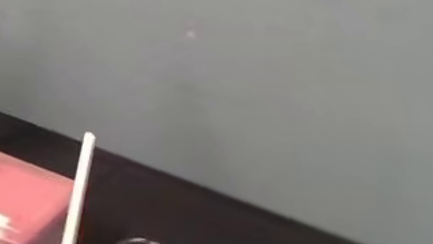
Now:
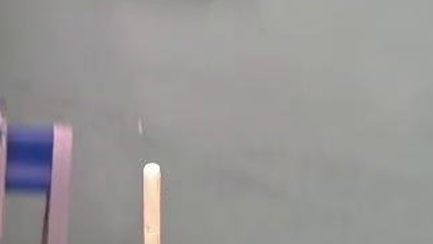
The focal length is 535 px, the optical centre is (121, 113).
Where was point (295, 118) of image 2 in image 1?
out of view
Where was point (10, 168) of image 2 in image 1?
out of view
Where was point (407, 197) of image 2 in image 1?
out of view
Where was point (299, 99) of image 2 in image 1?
out of view
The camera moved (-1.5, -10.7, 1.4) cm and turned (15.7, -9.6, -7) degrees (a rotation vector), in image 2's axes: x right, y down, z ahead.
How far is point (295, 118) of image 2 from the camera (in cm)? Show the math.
In image 1: out of view, so can't triangulate
Depth ≈ 75.0 cm
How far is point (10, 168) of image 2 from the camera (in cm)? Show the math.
In image 1: out of view, so can't triangulate
Depth ≈ 56.6 cm
